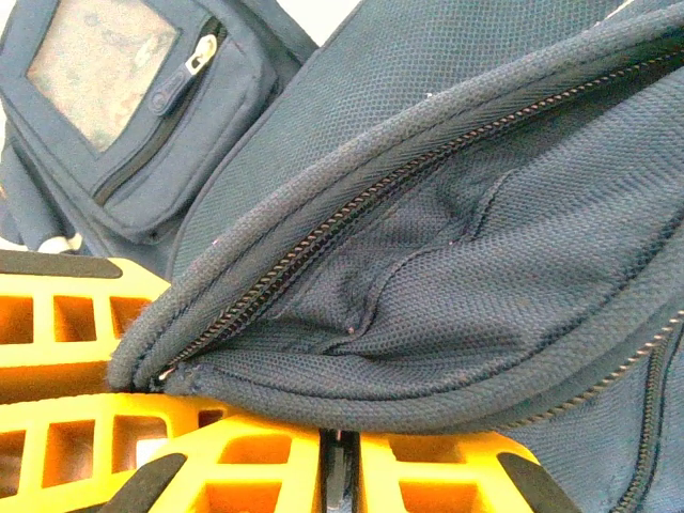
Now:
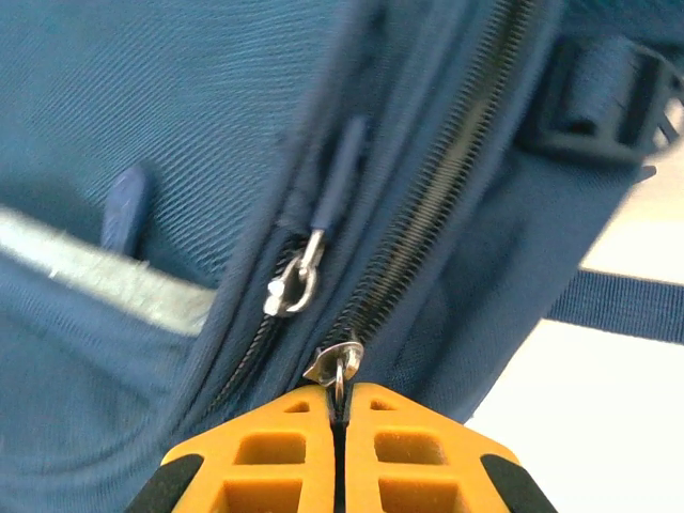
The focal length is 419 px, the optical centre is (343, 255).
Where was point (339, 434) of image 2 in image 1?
on the gripper
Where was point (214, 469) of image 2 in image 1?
on the gripper
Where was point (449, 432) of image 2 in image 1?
on the gripper
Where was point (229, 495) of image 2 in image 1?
on the gripper
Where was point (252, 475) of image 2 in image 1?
on the gripper
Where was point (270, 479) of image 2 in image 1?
on the gripper
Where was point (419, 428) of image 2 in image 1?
on the gripper
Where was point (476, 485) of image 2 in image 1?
on the gripper
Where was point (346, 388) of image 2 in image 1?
on the gripper
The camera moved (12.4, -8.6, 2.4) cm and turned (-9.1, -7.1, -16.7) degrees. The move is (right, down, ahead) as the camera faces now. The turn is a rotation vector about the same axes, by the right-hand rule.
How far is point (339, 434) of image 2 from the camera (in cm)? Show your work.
Match in image 1: it moves with the camera, so can't triangulate
Depth by eye ≈ 7.6 cm
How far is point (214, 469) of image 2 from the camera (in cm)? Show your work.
Match in image 1: it moves with the camera, so can't triangulate
Depth by eye ≈ 6.0 cm
